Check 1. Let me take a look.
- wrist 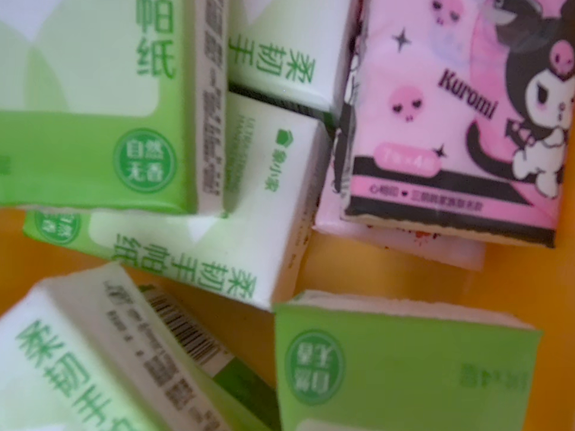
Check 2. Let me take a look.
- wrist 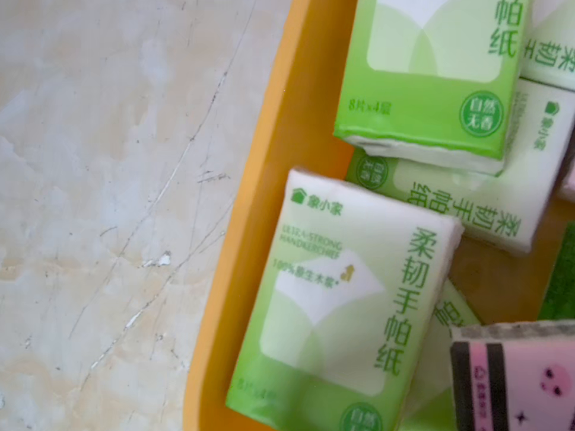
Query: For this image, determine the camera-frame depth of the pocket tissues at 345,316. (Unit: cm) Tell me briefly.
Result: 11.6 cm from the camera.
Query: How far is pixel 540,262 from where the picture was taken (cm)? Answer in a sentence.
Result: Its depth is about 14.4 cm.
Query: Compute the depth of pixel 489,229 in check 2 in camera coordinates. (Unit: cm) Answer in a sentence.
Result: It's 12.9 cm away.
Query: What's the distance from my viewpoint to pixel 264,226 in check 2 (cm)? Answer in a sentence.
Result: Its depth is about 13.7 cm.
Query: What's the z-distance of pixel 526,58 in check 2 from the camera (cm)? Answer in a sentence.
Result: I'd estimate 13.2 cm.
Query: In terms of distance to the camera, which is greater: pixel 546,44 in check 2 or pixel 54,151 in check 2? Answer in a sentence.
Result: Pixel 54,151 in check 2 is the more distant one.
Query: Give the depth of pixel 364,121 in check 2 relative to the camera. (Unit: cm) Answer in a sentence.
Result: That's 12.8 cm.
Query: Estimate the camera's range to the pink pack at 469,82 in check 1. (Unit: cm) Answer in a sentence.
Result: The depth is 8.7 cm.
